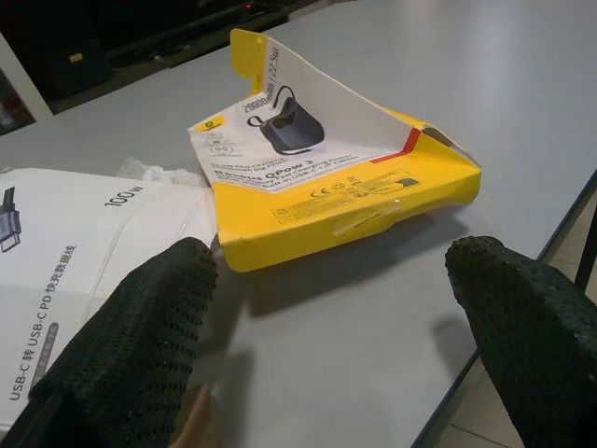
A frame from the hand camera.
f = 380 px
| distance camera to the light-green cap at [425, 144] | No light-green cap visible. |
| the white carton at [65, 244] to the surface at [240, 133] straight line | 12.9 cm. |
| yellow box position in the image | [345, 210] |
